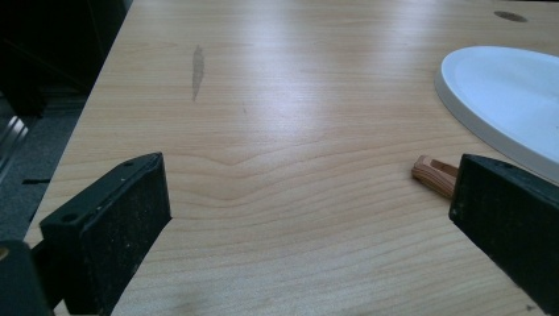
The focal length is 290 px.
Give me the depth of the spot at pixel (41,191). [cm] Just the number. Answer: 89.5
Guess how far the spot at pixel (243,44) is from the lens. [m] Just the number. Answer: 0.280
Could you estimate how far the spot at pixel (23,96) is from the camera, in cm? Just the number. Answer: 105.4
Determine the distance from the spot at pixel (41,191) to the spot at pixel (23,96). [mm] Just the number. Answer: 421
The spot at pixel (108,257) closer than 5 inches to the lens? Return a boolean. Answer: true
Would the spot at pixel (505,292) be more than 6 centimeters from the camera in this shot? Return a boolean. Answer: true
